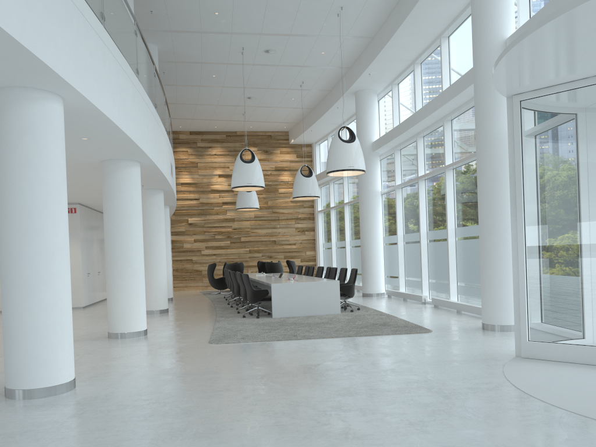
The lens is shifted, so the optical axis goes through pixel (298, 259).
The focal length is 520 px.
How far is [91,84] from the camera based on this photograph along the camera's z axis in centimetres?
572

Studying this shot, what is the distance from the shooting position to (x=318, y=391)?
16.5 ft

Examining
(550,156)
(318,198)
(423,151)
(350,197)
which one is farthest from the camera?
(350,197)

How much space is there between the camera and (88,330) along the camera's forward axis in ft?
33.2

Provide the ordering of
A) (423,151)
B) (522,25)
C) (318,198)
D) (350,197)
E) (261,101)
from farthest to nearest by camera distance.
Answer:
1. (350,197)
2. (261,101)
3. (318,198)
4. (423,151)
5. (522,25)

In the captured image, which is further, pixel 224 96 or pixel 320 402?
pixel 224 96

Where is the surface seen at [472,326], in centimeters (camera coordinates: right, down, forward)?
(297, 115, 875)

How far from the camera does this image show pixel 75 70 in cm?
524

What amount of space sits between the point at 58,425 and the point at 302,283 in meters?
7.15

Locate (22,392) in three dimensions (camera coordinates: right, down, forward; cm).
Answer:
(-273, 132, 512)

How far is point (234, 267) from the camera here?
17.8m

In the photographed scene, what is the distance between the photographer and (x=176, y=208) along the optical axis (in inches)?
851

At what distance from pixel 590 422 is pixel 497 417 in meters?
0.65

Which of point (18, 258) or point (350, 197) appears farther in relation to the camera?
point (350, 197)

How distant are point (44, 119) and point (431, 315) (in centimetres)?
784

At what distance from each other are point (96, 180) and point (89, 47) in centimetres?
587

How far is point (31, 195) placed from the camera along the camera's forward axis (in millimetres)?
5132

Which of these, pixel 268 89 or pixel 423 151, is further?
pixel 268 89

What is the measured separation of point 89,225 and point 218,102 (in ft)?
19.7

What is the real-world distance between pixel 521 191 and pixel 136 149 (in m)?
5.68

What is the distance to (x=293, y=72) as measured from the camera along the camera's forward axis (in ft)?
49.8

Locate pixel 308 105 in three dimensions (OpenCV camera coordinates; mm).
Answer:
(387, -5545, 18561)

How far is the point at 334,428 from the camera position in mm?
3930
